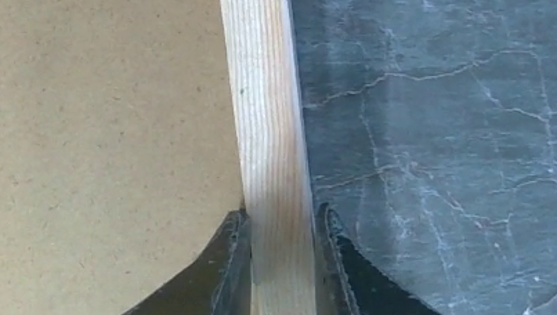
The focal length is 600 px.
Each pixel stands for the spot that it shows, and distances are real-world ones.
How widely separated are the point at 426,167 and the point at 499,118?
2.3cm

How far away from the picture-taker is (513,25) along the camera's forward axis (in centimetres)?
15.1

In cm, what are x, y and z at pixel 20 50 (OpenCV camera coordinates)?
(-6.5, -2.7, 15.1)

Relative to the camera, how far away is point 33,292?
6.39 inches

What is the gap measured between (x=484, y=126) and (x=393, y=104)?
25mm

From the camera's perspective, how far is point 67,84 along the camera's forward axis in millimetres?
153

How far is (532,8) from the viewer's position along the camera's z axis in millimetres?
150

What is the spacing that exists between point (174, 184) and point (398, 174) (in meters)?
0.059

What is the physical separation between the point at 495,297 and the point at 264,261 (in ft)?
0.215

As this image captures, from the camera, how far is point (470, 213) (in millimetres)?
161

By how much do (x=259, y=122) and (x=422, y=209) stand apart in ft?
0.166

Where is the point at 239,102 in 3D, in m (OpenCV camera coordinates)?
(-0.010, -0.014, 0.150)

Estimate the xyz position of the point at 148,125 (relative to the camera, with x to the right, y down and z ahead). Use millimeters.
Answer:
(-33, -8, 154)

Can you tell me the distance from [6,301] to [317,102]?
0.100m

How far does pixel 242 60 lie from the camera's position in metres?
0.148

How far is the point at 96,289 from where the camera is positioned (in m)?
0.162

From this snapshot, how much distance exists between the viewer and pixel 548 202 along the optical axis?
0.159 m

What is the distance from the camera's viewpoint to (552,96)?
15.4cm
